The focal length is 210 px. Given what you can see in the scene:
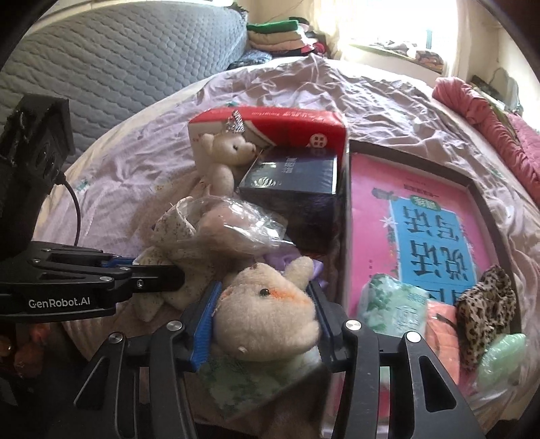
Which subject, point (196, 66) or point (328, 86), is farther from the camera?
point (196, 66)

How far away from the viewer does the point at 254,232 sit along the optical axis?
127mm

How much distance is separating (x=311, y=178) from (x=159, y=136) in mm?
358

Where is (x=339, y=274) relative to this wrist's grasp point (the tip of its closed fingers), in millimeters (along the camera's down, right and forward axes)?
(-2, 58, 30)

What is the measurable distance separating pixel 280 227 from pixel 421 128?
1.507ft

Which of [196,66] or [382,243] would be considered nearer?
[382,243]

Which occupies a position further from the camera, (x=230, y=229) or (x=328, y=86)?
(x=328, y=86)

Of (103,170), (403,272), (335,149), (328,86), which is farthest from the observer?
(328,86)

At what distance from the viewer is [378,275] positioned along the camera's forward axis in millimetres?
130

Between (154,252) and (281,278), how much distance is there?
3.79 inches

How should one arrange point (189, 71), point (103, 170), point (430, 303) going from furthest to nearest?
1. point (189, 71)
2. point (103, 170)
3. point (430, 303)

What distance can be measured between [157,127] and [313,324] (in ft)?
1.591

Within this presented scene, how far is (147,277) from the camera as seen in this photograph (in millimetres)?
115

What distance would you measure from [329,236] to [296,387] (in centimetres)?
11.9

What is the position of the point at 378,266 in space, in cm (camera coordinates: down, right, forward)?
(3.1, 9.6, 15.9)

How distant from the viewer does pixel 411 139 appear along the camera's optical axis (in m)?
0.279

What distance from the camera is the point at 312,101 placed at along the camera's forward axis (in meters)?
0.406

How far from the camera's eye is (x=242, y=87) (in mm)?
503

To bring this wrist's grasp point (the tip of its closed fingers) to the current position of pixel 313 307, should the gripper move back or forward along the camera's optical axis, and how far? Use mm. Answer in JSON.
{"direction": "back", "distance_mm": 39}

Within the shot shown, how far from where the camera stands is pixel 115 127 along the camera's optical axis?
1.489 ft

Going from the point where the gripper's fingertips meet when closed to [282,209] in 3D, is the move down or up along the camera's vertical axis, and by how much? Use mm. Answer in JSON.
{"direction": "up", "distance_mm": 53}

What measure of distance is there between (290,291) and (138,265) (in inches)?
3.85

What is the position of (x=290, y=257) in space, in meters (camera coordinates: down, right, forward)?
(0.017, 0.016, 0.135)

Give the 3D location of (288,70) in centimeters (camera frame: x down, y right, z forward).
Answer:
(-50.2, 7.0, 50.7)

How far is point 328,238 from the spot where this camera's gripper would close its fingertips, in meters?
0.072

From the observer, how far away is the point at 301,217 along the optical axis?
0.158m

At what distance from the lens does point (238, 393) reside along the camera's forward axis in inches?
3.48
